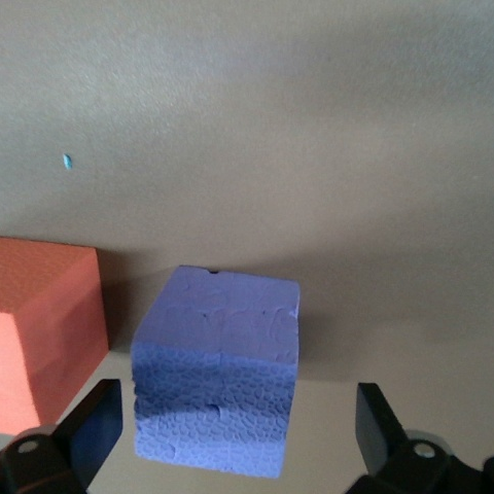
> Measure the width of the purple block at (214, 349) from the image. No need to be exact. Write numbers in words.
Fifty-eight millimetres
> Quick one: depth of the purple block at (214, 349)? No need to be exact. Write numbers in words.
One hundred forty millimetres
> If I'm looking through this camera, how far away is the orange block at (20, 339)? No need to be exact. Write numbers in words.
One hundred forty-four millimetres
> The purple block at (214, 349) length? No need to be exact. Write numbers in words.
Eighty-one millimetres
